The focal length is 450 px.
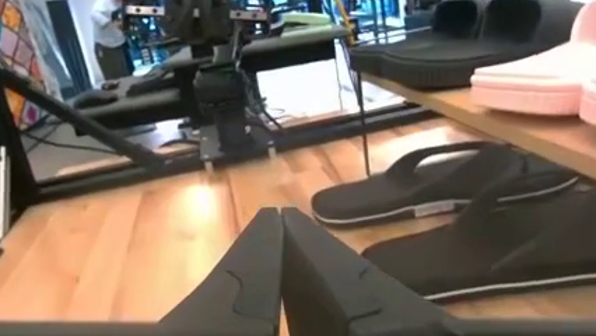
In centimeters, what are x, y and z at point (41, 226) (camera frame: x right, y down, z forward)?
(-37.8, 8.7, 63.2)

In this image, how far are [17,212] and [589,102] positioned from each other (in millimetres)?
754

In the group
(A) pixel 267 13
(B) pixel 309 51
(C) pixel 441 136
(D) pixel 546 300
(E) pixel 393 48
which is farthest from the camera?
(B) pixel 309 51

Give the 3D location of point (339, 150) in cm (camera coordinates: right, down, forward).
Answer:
(6.2, -2.9, 73.5)

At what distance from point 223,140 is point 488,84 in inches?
19.96

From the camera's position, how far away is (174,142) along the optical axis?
91.7 cm

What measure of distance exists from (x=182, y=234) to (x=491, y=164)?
36.3cm

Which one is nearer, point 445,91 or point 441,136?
point 445,91

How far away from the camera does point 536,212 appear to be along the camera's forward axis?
45.6 centimetres

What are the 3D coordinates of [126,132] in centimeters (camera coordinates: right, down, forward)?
(-43.0, -8.9, 109.4)

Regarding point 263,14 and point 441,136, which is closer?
point 263,14

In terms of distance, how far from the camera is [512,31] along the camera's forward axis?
455 mm

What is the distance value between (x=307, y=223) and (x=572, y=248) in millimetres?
372

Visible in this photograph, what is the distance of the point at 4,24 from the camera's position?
13.890ft

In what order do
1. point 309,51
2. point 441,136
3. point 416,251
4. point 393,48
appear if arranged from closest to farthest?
point 416,251 < point 393,48 < point 441,136 < point 309,51

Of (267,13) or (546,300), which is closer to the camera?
(546,300)

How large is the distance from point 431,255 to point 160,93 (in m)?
0.876

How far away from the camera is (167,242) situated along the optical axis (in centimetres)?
53.1

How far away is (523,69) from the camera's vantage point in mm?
317

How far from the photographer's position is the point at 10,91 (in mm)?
666

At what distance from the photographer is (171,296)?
432mm

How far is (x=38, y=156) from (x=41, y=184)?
0.226 feet

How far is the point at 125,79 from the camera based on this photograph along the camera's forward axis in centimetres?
141.9
